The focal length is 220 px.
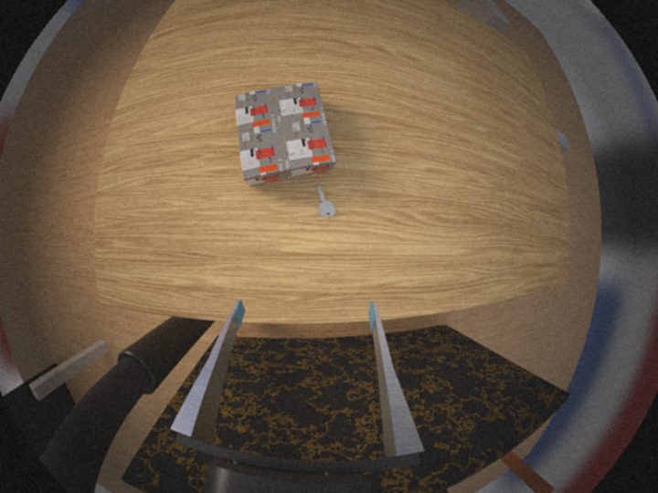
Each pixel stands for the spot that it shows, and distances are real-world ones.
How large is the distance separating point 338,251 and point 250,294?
130 mm

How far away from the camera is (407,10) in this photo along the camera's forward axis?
29.3cm

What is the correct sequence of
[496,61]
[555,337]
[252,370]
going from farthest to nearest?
[555,337] → [252,370] → [496,61]

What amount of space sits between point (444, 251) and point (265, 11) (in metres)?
0.568

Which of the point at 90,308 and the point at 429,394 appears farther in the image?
the point at 90,308

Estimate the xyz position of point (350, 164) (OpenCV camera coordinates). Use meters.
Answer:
(0.029, -0.112, 0.290)

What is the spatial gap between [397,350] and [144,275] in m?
0.900

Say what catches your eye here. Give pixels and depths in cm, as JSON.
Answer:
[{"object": "key", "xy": [324, 205], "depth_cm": 28.4}, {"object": "box", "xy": [283, 133], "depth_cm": 23.5}]

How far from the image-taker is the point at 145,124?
23.8cm

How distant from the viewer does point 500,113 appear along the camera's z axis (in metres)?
0.334

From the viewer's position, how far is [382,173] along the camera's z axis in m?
0.297

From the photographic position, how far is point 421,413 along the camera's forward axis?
0.449 metres

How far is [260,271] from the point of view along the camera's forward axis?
0.916ft

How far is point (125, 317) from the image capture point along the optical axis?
0.814 metres

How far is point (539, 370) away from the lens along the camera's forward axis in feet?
4.437

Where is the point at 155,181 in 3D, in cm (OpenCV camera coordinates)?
(-25.4, -9.6, 24.9)

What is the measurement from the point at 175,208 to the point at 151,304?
5.93 inches

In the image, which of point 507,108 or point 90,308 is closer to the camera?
point 507,108
